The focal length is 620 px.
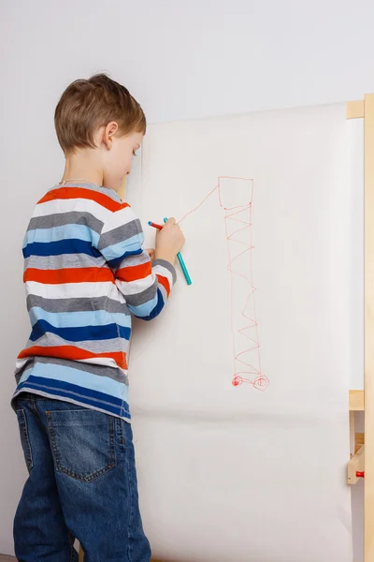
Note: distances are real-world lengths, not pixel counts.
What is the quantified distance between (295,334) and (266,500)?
0.96ft

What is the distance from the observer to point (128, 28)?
155 centimetres

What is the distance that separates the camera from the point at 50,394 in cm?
101

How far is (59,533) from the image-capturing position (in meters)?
1.09

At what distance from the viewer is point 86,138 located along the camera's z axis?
113cm

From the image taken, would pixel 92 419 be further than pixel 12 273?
No

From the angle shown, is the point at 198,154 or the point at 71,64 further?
the point at 71,64

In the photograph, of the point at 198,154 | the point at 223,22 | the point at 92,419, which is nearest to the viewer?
the point at 92,419

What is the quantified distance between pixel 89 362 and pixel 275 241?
0.39 metres

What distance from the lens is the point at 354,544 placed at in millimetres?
1330

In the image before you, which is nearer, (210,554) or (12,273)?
(210,554)

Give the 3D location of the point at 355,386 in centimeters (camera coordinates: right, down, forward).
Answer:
(29, 18, 107)

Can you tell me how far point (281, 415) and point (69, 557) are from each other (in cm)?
46

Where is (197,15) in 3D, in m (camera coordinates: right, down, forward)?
(0.03, -0.63, 1.48)

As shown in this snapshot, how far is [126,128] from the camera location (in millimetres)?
1160

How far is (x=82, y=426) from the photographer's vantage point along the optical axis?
1018mm

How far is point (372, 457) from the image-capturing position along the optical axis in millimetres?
1026

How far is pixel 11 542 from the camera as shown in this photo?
1.59 metres

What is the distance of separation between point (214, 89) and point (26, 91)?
53 centimetres

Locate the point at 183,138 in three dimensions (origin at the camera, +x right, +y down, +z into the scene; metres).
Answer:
(-0.01, -0.28, 1.23)

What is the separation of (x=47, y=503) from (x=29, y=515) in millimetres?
40

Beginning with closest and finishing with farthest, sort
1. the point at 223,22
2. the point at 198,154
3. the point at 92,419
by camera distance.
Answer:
the point at 92,419, the point at 198,154, the point at 223,22

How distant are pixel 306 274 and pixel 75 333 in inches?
16.2
